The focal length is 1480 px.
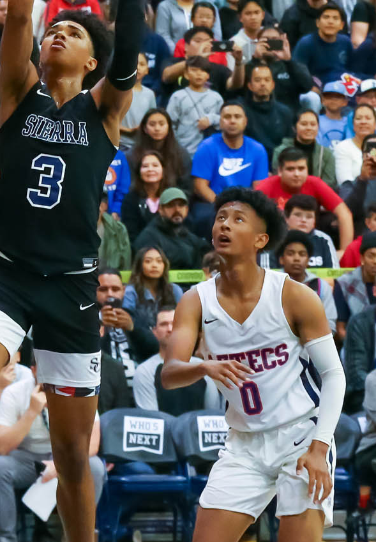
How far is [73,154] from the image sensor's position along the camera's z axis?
212 inches

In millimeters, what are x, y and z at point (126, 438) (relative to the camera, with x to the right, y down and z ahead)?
(-407, 1113, 9843)

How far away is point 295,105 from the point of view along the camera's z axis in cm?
1286

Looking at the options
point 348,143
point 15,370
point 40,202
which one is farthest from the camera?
point 348,143

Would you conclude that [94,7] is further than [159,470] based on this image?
Yes

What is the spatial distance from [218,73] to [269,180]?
1470 mm

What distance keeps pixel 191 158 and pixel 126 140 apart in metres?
0.57

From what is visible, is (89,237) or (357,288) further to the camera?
(357,288)

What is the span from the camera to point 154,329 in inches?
409

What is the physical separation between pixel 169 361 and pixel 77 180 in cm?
83

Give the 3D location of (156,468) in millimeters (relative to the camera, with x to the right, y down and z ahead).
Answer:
(-213, 1335, 10069)

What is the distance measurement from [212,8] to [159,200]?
9.00ft

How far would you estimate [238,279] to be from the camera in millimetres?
5926

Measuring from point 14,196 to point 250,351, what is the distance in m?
1.20

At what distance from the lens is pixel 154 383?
33.3 ft

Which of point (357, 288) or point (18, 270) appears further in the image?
point (357, 288)

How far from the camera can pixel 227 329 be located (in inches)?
233

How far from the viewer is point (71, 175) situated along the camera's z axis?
5.33 metres

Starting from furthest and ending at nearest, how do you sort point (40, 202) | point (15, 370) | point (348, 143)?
point (348, 143)
point (15, 370)
point (40, 202)

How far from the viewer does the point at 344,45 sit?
13.5 m

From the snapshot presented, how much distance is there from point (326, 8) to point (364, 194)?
2.57 metres

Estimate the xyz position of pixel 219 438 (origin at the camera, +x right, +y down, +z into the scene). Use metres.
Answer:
(0.21, 1.11, 9.89)

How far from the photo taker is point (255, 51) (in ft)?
42.1
